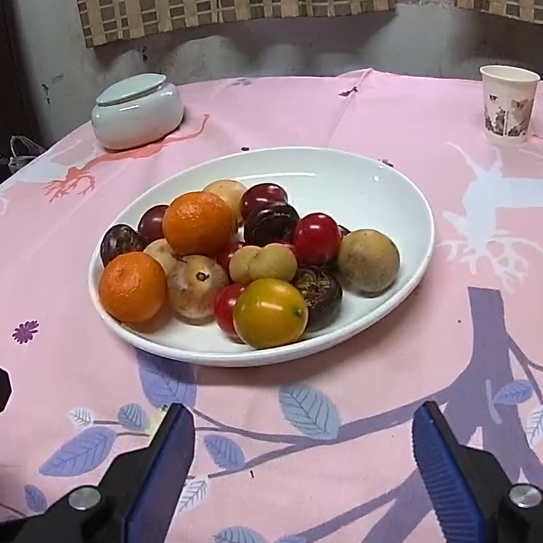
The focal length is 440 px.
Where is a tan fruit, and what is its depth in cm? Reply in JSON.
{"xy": [274, 261], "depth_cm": 24.7}
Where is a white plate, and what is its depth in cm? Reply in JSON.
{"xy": [356, 190], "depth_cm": 36.7}
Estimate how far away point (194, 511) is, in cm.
19.4
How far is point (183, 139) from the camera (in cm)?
54.8
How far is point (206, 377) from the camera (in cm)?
25.2
